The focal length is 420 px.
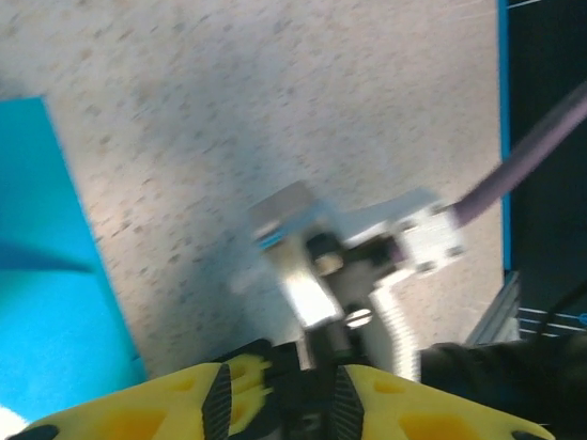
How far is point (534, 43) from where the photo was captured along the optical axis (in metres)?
0.544

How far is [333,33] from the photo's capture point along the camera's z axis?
0.823 feet

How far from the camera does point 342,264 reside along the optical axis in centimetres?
12.1

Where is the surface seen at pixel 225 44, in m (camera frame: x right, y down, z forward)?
(-0.031, -0.079, 0.189)

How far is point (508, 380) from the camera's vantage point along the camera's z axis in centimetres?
15.0

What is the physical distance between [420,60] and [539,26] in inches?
11.86

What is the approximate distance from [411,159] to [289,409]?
0.255 m

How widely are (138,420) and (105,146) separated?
0.357ft

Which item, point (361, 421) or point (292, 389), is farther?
point (292, 389)

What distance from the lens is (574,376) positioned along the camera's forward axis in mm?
133

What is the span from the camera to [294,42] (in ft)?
0.739

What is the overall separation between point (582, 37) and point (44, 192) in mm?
609

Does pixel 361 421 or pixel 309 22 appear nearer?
pixel 361 421

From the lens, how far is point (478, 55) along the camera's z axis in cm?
45.1

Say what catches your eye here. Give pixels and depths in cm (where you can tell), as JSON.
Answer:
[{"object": "blue paper", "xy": [16, 265], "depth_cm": 12.8}, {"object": "purple cable", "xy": [520, 159]}]

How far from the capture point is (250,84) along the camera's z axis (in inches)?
7.95

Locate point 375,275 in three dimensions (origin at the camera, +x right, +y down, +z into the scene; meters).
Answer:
(0.024, 0.016, 0.122)

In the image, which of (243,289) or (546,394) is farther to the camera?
(243,289)
